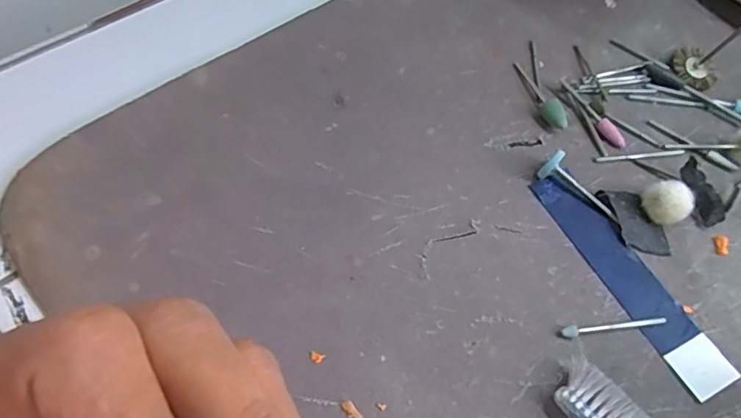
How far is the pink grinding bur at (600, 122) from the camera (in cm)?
26.3
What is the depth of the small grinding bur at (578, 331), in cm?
21.0
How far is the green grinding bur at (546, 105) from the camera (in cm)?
26.4
